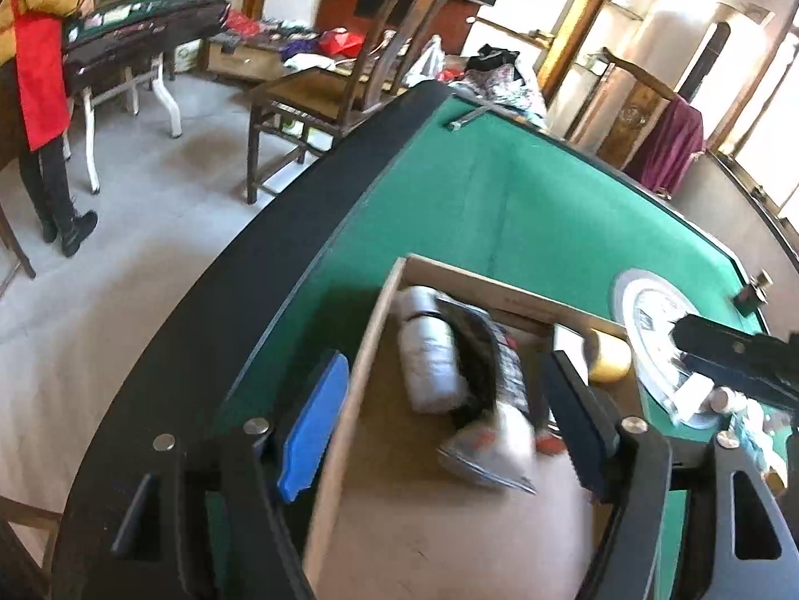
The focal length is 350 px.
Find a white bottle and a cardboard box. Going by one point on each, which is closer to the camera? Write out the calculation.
White bottle: pixel (435, 384), depth ≈ 18.1 cm
Cardboard box: pixel (404, 536), depth ≈ 14.2 cm
Compare the depths: 14.2 < 18.1
Closer: cardboard box
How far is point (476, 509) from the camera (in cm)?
16.5
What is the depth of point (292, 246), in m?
0.247
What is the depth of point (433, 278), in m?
0.241
